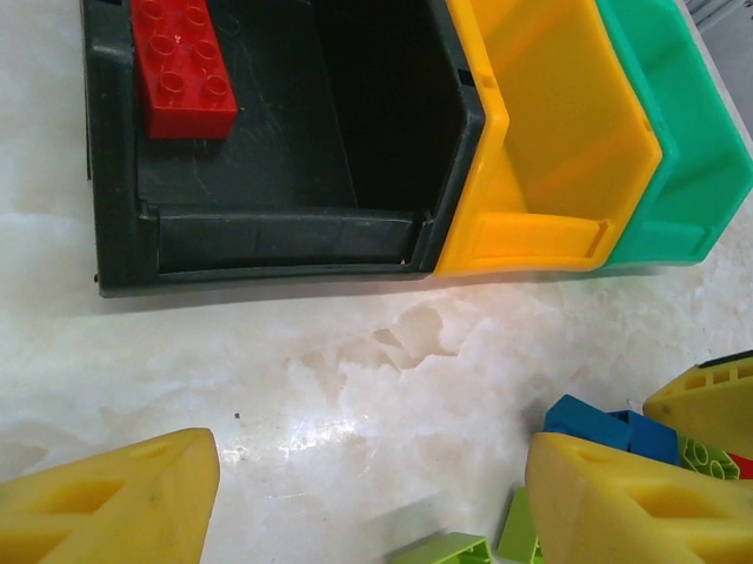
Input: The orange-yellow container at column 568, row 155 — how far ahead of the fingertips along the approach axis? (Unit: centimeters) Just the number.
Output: 19.6
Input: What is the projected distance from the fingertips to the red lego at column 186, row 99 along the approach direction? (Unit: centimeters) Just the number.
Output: 11.6
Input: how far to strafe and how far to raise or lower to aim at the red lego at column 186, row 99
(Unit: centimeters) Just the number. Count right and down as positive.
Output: -7.0, -5.9
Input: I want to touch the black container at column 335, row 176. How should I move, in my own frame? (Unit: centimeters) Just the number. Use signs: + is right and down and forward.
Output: -1.7, -2.2, +15.0
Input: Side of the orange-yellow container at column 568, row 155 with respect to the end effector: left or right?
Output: right
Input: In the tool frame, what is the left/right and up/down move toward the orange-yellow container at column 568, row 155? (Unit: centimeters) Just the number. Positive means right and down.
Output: +11.0, -2.4
